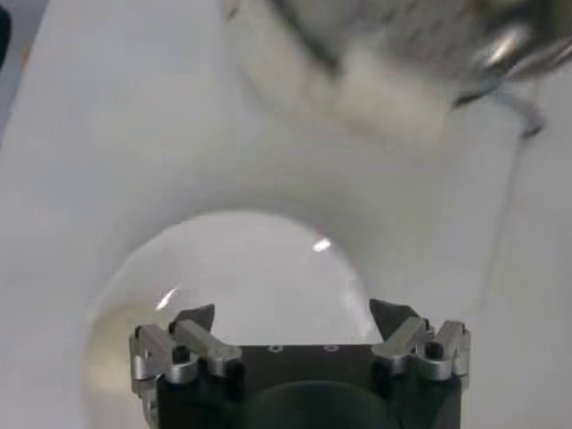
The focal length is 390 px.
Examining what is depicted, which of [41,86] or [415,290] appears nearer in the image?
[41,86]

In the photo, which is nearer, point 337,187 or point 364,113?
point 364,113

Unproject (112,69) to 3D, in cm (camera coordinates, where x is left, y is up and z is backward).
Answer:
(17.4, 14.5, -38.1)

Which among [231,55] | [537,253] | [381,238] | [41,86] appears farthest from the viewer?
[537,253]

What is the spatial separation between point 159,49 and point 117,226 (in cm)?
18.7

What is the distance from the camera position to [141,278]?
37.3 centimetres

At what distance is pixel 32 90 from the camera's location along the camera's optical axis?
35.9cm

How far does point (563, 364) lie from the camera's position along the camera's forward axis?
57.4 cm

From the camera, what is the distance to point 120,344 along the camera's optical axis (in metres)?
0.36

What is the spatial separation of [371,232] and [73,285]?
0.33 m

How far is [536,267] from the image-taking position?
555 millimetres

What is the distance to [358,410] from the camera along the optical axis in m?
0.13

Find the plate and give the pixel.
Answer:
(240,268)

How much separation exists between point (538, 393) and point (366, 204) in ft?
1.29

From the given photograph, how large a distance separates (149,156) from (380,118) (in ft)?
0.80

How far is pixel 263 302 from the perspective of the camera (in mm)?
429

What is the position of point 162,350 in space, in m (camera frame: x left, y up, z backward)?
(0.050, -0.055, -0.152)

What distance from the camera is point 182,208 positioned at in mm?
403
